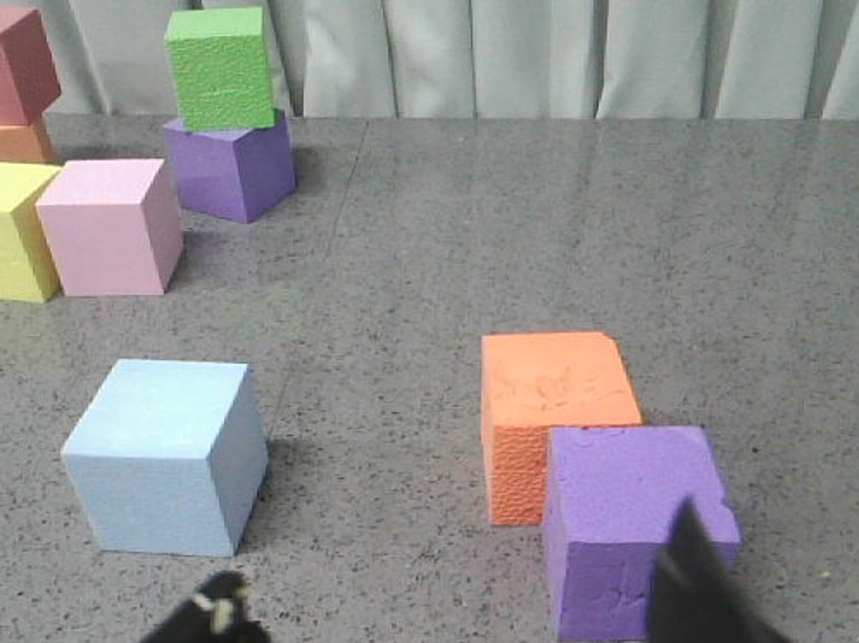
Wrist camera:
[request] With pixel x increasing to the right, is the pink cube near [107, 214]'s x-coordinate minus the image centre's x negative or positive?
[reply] negative
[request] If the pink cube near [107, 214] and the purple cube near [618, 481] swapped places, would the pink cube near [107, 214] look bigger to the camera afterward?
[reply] yes
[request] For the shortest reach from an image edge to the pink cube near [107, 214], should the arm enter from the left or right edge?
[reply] left
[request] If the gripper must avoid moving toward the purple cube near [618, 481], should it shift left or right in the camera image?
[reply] left
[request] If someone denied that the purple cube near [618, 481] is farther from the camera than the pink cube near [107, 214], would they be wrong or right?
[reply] right
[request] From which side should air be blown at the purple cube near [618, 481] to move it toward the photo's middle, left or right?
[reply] right
